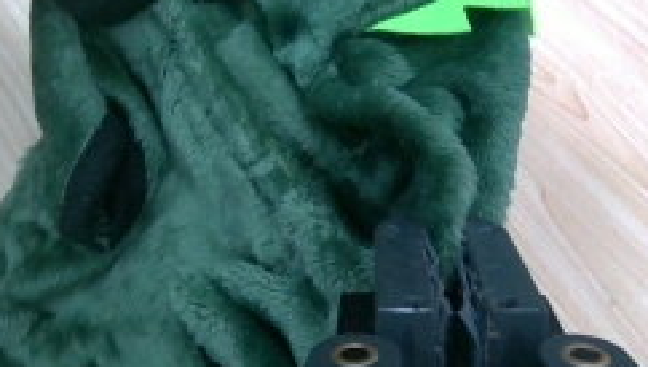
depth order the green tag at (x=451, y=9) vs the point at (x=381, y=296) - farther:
the green tag at (x=451, y=9)
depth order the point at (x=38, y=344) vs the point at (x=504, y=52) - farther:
the point at (x=38, y=344)
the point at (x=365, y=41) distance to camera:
14.8cm
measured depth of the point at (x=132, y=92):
16.7cm
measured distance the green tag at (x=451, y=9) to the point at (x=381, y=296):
8.9cm
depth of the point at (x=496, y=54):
13.9cm
